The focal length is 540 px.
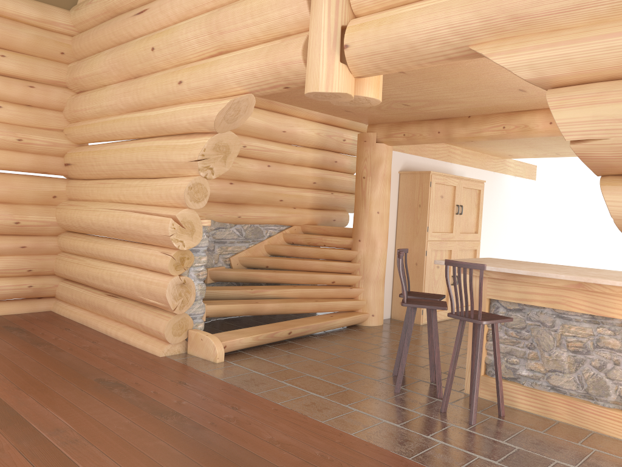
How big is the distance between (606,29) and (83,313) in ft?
22.2

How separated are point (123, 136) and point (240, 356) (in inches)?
124

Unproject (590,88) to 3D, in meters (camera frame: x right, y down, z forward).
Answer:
(1.52, -0.79, 2.93)

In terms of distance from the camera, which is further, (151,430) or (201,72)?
(201,72)

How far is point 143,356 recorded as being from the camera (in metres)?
5.85

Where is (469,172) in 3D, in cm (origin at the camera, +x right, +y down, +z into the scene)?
(307, -118, 1044)

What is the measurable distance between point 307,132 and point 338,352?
3867 mm

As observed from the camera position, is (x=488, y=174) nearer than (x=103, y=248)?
No

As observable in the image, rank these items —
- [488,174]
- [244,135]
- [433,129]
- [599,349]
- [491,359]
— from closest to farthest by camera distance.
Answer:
[599,349]
[491,359]
[433,129]
[244,135]
[488,174]

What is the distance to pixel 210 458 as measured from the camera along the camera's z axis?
356 centimetres

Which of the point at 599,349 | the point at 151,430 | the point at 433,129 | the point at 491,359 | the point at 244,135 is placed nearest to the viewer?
the point at 151,430

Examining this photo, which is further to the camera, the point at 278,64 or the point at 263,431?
the point at 278,64

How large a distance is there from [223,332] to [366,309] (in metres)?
2.62

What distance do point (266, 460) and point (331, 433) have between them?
66cm

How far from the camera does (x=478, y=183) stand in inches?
373

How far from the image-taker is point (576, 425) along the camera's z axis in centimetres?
450

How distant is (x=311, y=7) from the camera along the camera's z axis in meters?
4.27

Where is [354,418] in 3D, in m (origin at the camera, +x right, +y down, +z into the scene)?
(0.35, 1.51, 4.39)

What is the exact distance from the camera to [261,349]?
6388mm

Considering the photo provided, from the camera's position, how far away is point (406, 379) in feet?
18.2

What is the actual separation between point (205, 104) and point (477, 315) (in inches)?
130

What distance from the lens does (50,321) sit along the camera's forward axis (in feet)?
23.7

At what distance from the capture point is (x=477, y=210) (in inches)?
377
